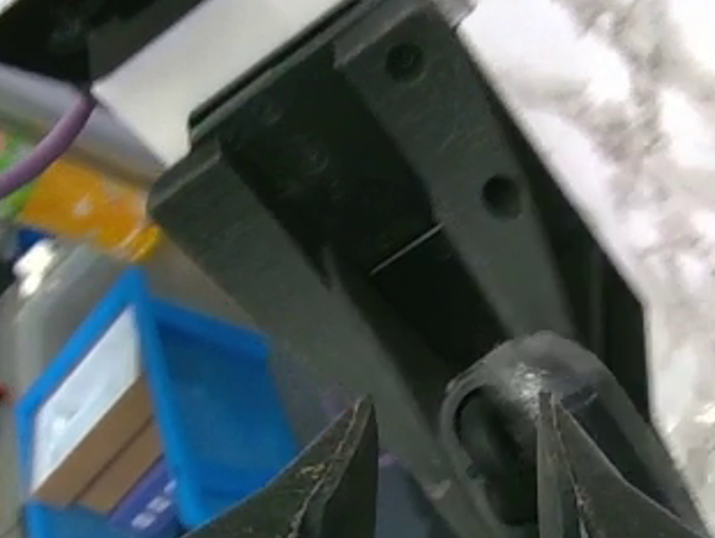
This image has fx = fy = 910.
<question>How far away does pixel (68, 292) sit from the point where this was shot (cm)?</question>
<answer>94.0 centimeters</answer>
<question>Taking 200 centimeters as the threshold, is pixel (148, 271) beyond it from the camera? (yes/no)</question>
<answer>no</answer>
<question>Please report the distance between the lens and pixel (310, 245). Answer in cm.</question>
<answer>20.0 centimeters</answer>
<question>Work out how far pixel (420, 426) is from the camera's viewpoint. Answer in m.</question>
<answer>0.186 meters</answer>
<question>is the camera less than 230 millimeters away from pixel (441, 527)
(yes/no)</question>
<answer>no</answer>
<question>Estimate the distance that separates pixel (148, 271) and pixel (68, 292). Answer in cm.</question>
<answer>14.0 centimeters</answer>
